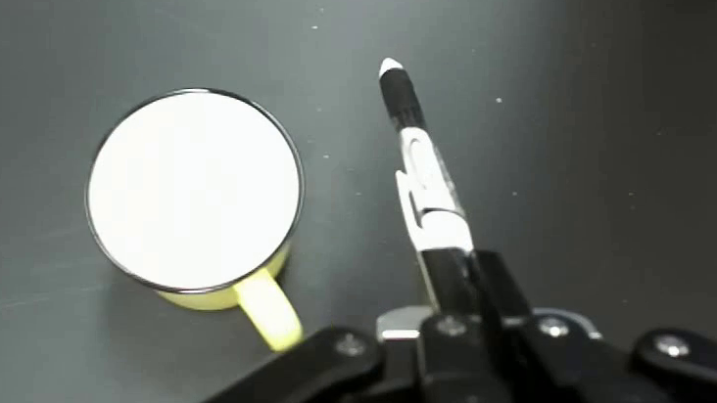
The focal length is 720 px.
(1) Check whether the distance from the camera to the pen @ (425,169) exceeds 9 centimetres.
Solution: Yes.
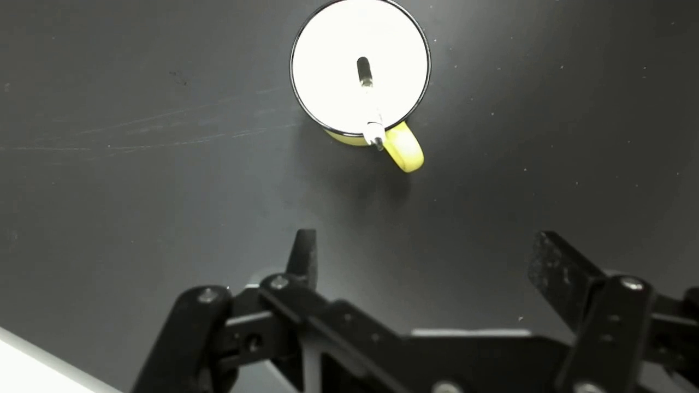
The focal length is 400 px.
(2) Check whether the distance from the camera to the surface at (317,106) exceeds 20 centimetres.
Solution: Yes.
